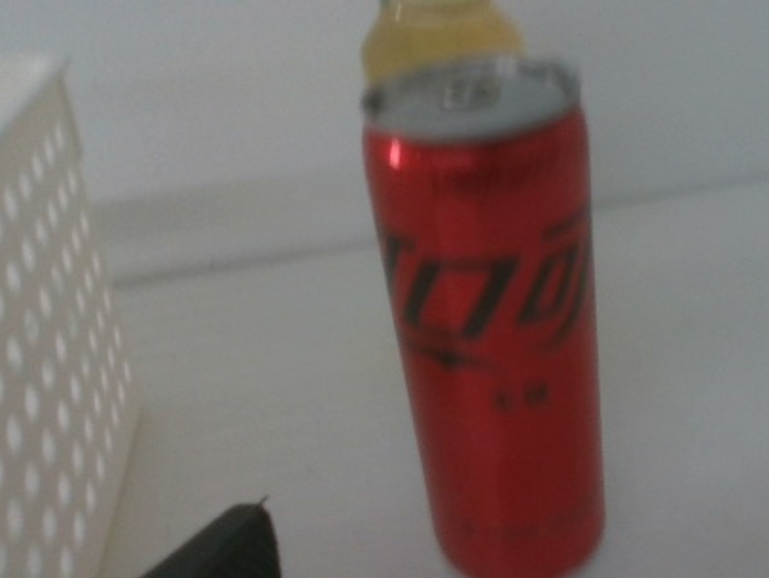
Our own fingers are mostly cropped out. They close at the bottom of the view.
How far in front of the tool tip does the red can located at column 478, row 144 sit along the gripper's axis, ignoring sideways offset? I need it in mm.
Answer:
89 mm
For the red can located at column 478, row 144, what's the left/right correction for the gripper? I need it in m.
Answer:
left: 0.010 m
